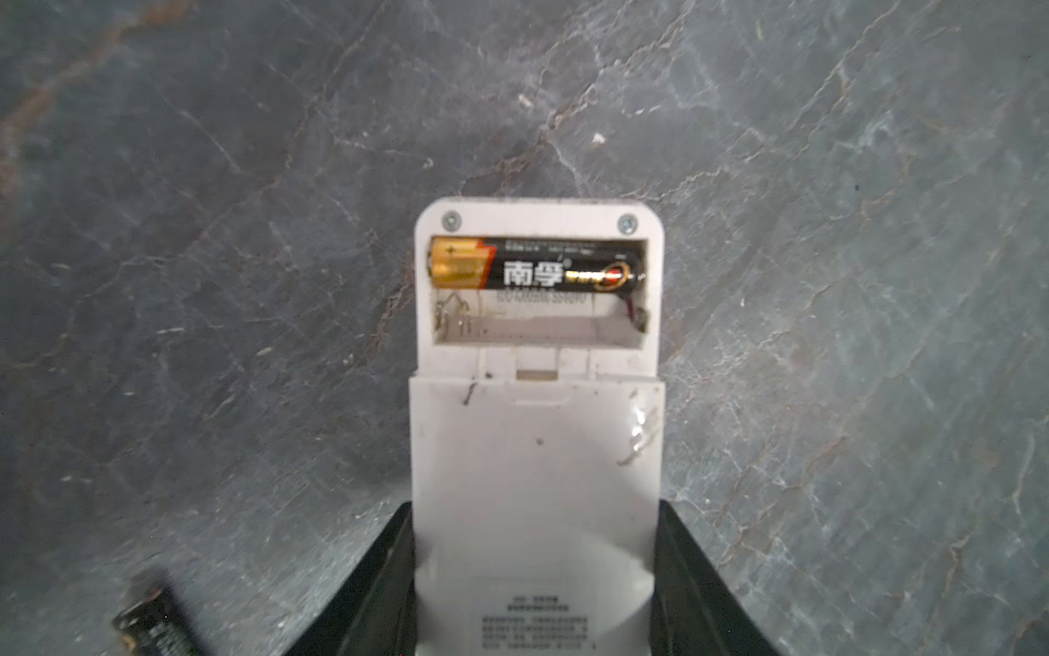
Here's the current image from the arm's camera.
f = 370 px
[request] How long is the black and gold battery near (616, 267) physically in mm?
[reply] 44 millimeters
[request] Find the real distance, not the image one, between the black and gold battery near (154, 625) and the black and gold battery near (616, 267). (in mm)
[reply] 157 millimeters
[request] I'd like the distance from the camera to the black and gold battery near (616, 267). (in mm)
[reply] 75 millimeters
